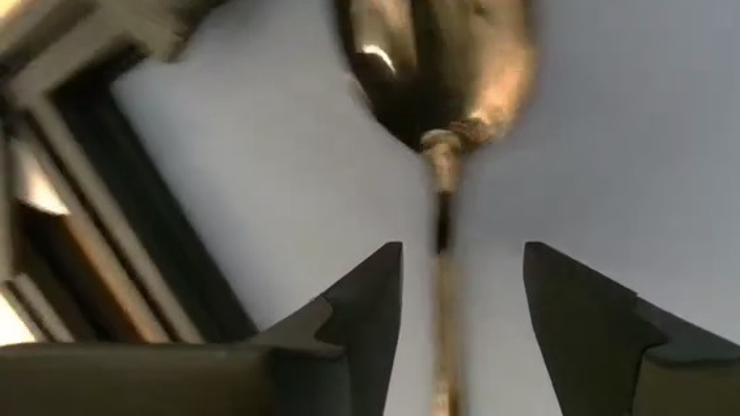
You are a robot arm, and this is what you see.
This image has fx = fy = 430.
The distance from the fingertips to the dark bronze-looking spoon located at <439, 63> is 49 mm.
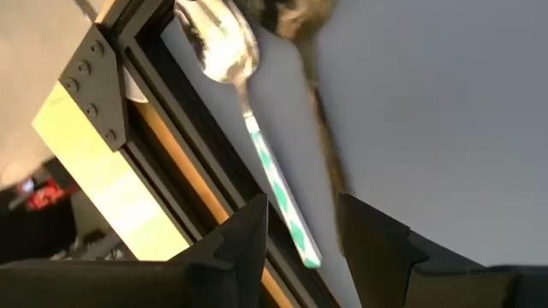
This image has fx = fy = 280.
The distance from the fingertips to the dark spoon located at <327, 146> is 50 mm.
